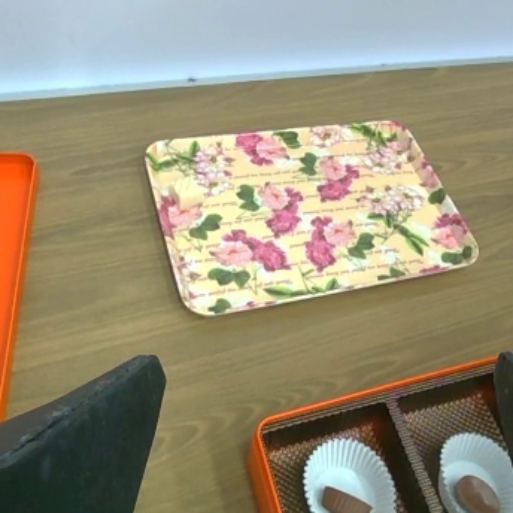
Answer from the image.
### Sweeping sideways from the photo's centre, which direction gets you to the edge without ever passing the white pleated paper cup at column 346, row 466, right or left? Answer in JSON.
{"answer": "left"}

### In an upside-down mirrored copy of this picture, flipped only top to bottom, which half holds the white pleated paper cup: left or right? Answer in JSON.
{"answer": "right"}

